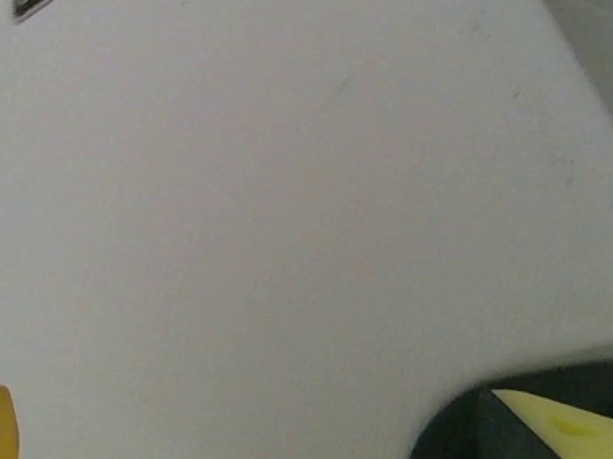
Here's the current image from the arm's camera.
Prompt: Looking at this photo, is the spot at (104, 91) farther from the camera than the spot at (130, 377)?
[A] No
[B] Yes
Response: B

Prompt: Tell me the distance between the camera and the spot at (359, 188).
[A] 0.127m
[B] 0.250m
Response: A

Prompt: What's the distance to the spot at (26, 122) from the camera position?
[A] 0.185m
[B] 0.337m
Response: A

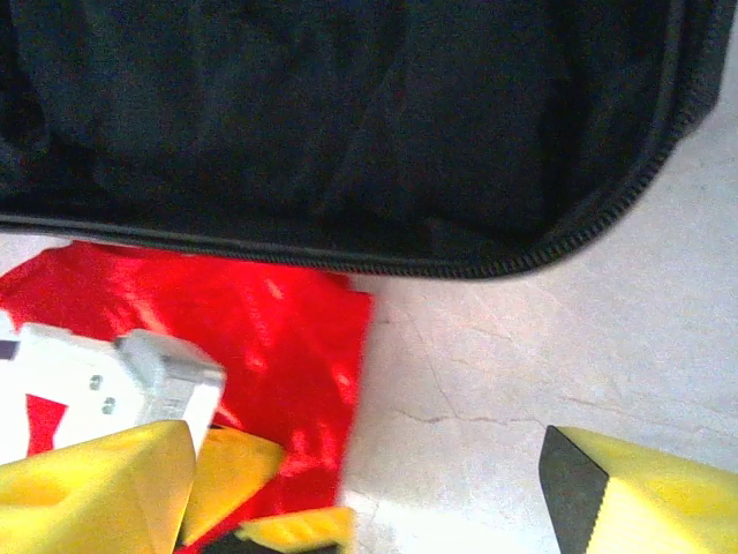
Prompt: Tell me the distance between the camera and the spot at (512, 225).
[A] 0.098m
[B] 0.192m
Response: B

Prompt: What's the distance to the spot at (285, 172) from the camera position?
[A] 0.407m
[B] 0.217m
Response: B

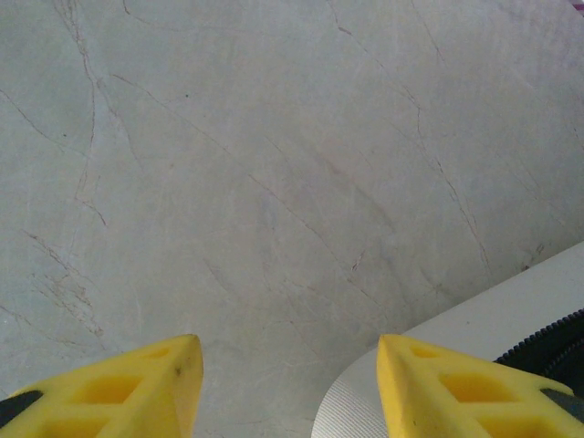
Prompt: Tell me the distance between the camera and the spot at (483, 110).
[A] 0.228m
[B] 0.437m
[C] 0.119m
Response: A

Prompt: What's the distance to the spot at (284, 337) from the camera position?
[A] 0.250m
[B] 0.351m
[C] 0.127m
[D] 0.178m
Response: D

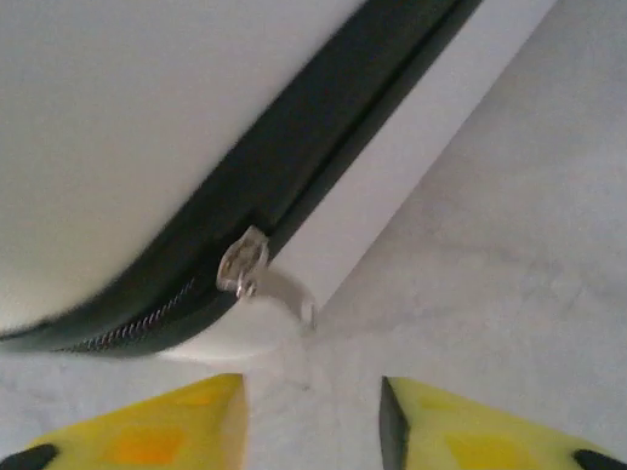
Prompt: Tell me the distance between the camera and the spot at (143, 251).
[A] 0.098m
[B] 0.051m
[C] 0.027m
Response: A

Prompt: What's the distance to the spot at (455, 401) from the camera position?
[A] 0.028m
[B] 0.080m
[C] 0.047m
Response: B

